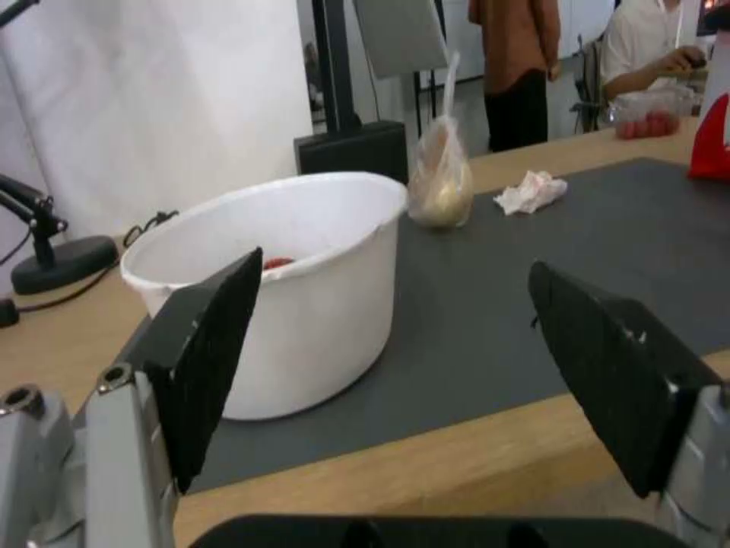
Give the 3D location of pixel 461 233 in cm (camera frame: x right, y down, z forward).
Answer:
(13.0, -4.3, 48.8)

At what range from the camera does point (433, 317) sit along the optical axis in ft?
1.126

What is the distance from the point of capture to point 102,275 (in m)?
0.586

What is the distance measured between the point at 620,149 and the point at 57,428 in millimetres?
889

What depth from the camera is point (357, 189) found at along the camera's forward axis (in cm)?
38.6

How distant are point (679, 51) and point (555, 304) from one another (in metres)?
2.178

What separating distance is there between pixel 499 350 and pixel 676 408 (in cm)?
22.6

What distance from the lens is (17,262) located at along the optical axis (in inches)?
29.27

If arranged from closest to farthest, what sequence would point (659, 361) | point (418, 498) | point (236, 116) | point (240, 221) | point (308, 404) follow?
point (659, 361) < point (418, 498) < point (308, 404) < point (240, 221) < point (236, 116)

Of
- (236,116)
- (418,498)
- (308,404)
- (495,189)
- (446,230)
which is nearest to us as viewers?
(418,498)

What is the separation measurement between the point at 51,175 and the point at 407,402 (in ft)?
2.798

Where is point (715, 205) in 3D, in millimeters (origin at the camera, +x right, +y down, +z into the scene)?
(426, -65, 441)

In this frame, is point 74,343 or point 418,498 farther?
point 74,343

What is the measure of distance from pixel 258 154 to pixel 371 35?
143.0cm

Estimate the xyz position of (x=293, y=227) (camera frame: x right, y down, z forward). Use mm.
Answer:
(-79, -42, 422)

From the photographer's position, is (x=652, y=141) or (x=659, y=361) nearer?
(x=659, y=361)

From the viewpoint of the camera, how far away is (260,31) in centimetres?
73.3

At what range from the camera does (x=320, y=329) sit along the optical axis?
0.816 feet

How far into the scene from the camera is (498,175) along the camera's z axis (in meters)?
0.696

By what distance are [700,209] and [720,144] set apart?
3.89 inches

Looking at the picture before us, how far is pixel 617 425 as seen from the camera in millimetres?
87

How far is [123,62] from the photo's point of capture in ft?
2.341

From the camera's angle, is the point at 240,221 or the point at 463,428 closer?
the point at 463,428
